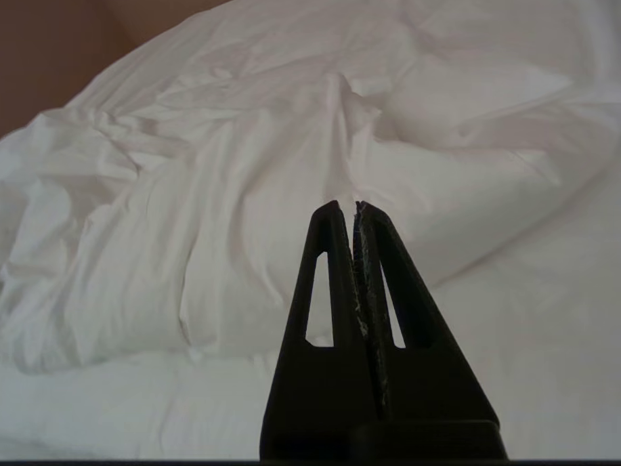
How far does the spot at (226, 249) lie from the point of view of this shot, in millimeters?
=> 517 mm.
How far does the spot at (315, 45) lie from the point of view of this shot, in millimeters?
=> 1142 mm.
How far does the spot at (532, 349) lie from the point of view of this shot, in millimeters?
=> 426 mm.
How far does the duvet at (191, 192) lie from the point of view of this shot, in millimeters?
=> 578 mm.
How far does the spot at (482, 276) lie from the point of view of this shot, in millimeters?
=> 502 mm.
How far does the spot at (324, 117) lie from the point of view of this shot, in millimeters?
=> 539 mm.
